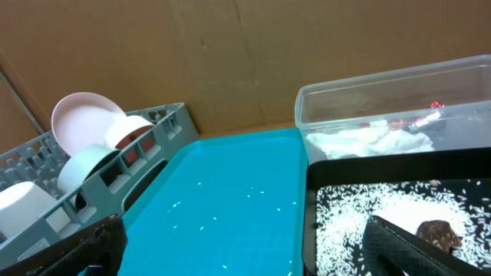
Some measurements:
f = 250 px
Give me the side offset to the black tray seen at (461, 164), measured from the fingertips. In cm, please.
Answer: 27.5 cm to the right
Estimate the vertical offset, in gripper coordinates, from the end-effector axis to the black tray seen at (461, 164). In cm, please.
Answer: 9.0 cm down
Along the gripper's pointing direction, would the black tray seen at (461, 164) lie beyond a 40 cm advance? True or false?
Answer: false
